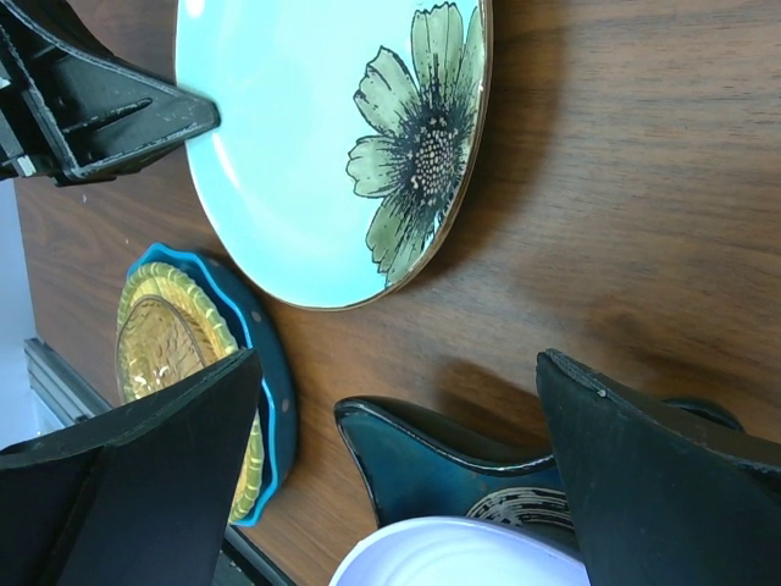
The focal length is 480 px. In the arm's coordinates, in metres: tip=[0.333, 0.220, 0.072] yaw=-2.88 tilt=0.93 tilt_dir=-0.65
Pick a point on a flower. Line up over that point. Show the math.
Flower: pixel (410, 165)
Spot straight below the gripper: (490, 323)
Gap right in the image ≈ -0.031 m
Gap up in the image ≈ 0.062 m
Image right, in the arm's axes = (cos(yaw), sin(yaw)) = (cos(-2.88), sin(-2.88)) = (-0.966, -0.259)
Image up, in the arm's axes = (-sin(yaw), cos(yaw)) = (0.259, -0.966)
Move = gap right · image right + gap up · image up = -0.031 · (-0.966, -0.259) + 0.062 · (0.259, -0.966) = (0.046, -0.052) m
Goal = tip + move = (0.333, 0.220) + (0.046, -0.052) = (0.379, 0.168) m
Length of the move = √(0.046² + (-0.052)²) = 0.069 m
Lined up before the move (within 0.02 m)? 0.069 ≥ 0.02, so no
